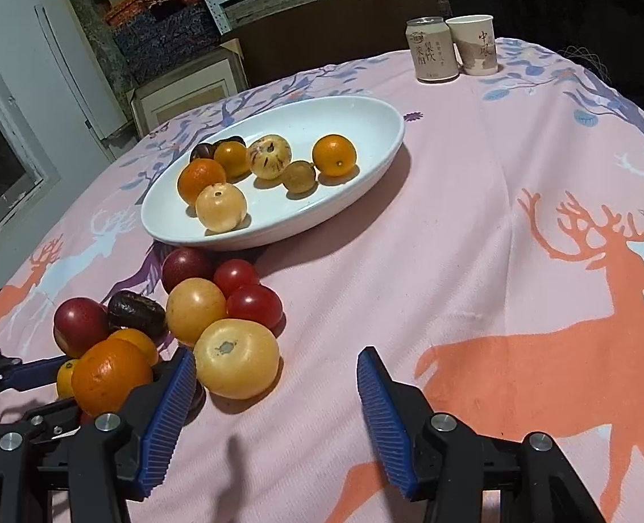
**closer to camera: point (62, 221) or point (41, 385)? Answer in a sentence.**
Point (41, 385) is in front.

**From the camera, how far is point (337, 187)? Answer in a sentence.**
Its depth is about 27.5 cm.

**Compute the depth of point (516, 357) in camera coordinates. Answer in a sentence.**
I'd estimate 14.2 cm.

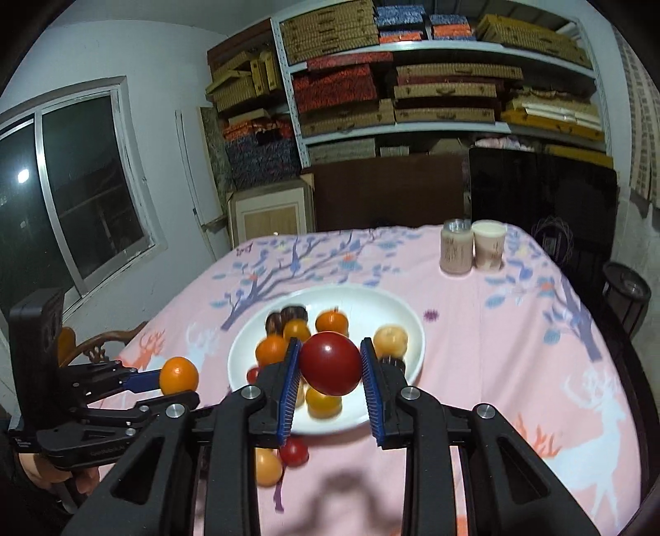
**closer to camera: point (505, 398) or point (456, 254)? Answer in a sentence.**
Point (505, 398) is in front.

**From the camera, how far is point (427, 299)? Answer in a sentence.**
Its depth is about 40.1 cm.

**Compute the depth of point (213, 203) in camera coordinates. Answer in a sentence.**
I'd estimate 154.9 cm.

